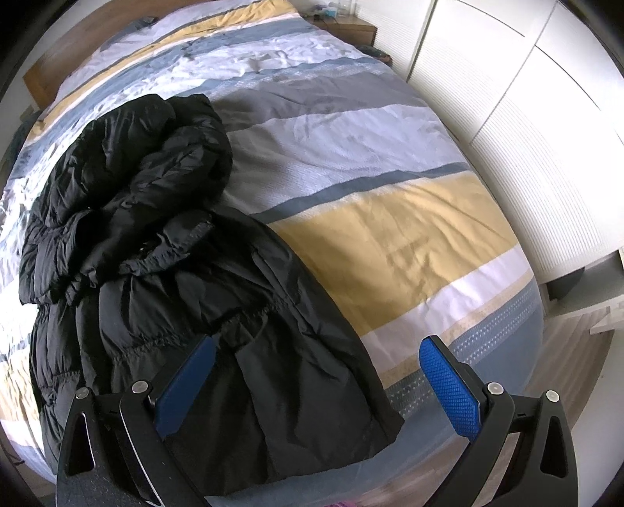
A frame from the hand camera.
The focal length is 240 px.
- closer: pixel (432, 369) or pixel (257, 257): Pixel (432, 369)
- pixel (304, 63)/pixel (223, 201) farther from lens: Pixel (304, 63)
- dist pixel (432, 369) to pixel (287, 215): 25.9 centimeters
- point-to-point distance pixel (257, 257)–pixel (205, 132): 20.0 centimeters
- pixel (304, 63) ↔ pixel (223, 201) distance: 47.3 centimeters
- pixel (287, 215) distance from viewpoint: 30.7 centimeters
